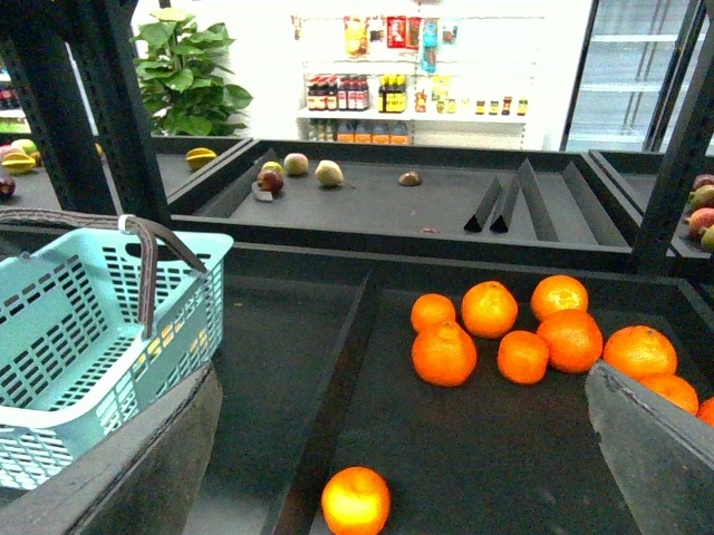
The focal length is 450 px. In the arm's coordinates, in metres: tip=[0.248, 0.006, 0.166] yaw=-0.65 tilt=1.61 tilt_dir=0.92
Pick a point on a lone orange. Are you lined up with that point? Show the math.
Lone orange: at (355, 502)
Going straight down, the gripper lands: below the picture
Offset right in the picture ≈ -0.020 m
Offset up in the picture ≈ 0.217 m
Picture right, in the arm's axes = (cos(yaw), sin(yaw)) = (cos(-0.65), sin(-0.65)) = (0.796, -0.605)
Picture up, in the arm's axes = (-sin(yaw), cos(yaw)) = (0.605, 0.796)
Move = offset right × picture right + offset up × picture up = -0.020 × (0.796, -0.605) + 0.217 × (0.605, 0.796) = (0.115, 0.185) m
Target = tip + move = (0.248, 0.006) + (0.115, 0.185) = (0.363, 0.191) m
Length of the move = √(0.115² + 0.185²) = 0.218 m
Lined up (within 0.02 m)? 0.218 ≥ 0.02, so no
